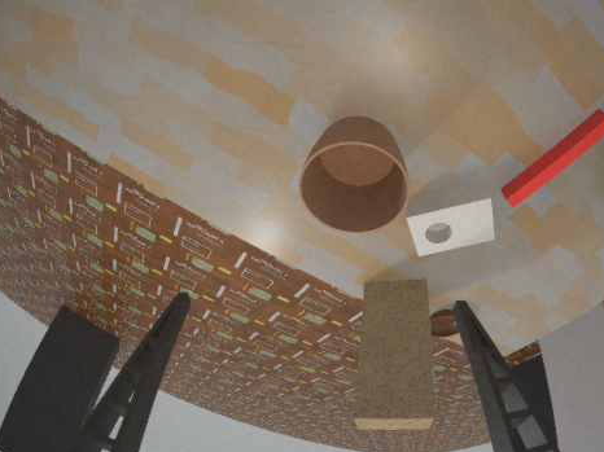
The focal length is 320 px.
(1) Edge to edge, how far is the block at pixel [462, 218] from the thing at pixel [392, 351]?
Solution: 0.062 meters.
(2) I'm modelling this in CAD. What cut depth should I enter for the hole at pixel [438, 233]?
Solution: 0.017 meters.
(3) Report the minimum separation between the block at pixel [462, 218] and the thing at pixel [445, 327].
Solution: 0.124 meters.
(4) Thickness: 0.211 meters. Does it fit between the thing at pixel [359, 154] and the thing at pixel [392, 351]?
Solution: Nope.
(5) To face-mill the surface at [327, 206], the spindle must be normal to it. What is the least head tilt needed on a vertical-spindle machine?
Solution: 86 deg.
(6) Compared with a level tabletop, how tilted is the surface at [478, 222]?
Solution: 0 deg.
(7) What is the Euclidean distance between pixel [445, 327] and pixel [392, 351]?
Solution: 0.156 meters.
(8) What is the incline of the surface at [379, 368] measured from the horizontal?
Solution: 90 deg.
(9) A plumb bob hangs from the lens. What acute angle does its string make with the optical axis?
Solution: 43 deg.
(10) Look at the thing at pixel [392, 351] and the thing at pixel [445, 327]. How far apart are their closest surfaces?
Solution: 0.021 meters.
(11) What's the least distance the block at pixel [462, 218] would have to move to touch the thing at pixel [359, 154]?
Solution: 0.030 meters.
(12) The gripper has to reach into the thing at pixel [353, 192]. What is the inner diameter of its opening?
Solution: 0.073 meters.
